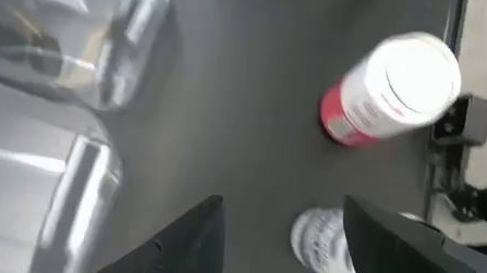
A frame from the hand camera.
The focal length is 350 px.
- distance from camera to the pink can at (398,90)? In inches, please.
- 9.5 inches.
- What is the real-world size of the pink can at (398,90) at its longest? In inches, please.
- 4.7 inches.
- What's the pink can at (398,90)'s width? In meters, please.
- 0.065 meters.
